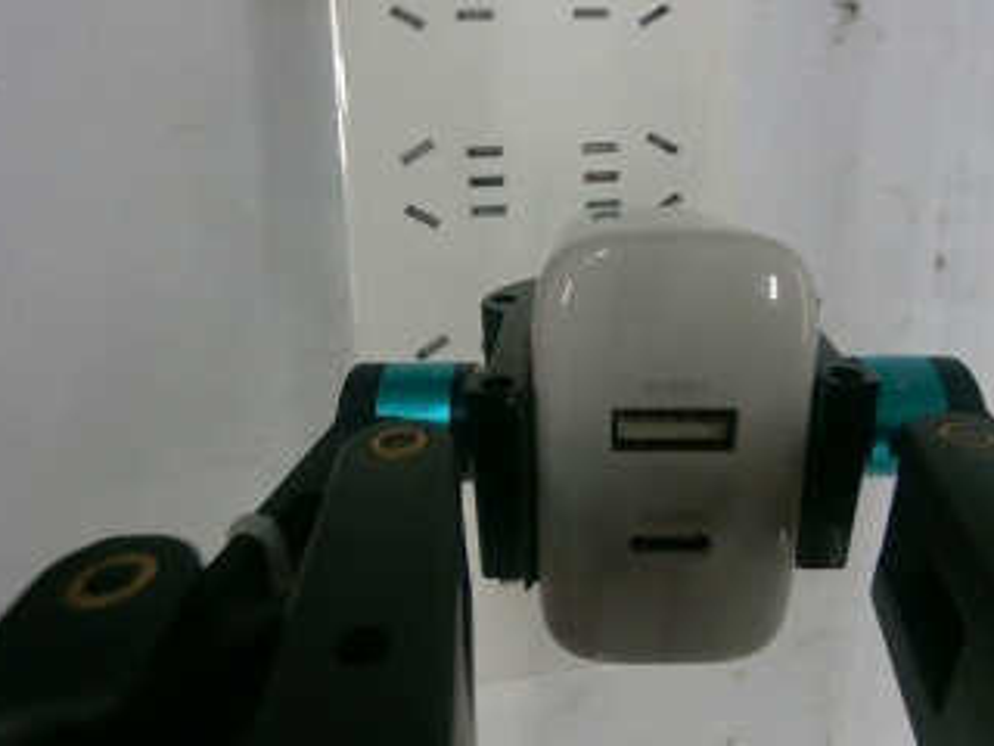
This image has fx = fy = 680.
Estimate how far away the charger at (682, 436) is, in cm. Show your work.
Real size ≈ 3.1 cm
Edges: (538, 436), (806, 436)
Size in the image = 806 - 538 = 268 px
Distance = focal length · real size / size in the image = 680 · 3.1 / 268 = 7.9 cm
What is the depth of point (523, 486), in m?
0.082
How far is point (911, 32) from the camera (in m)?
0.189
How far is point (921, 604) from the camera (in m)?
0.068
